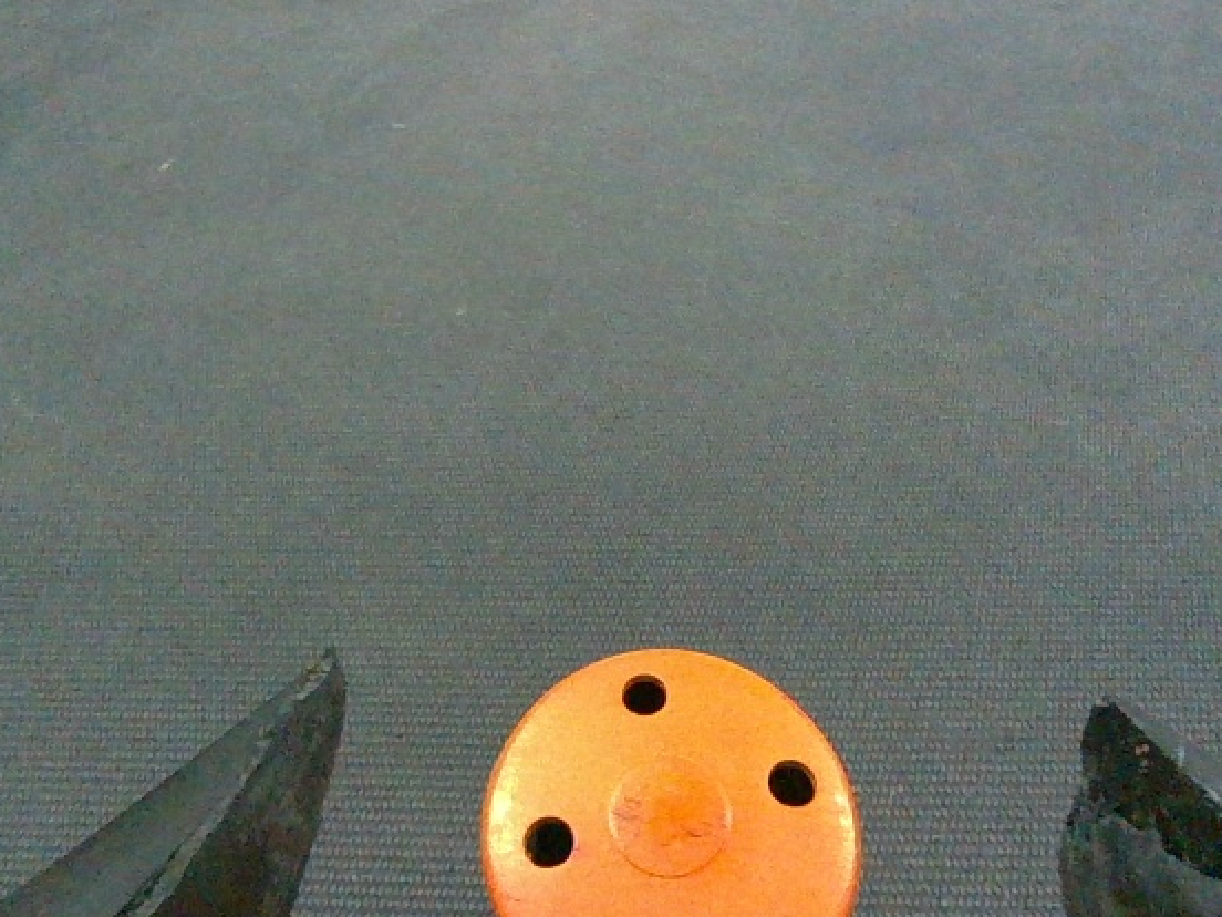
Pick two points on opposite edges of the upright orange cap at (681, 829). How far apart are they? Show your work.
Actual size ≈ 4.3 cm
Edge pixels: (483, 829), (860, 829)
Size in pixels = 860 − 483 = 377 px
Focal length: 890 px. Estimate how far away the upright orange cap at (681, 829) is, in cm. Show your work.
Distance from the camera = focal length × actual size ÷ size in pixels = 890 × 4.3 ÷ 377 = 10.2 cm
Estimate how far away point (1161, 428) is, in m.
0.255
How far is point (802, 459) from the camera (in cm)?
25.1
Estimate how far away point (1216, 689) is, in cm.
19.9
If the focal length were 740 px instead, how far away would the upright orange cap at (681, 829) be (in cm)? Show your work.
Distance from the camera = focal length × actual size ÷ size in pixels = 740 × 4.3 ÷ 377 = 8.4 cm
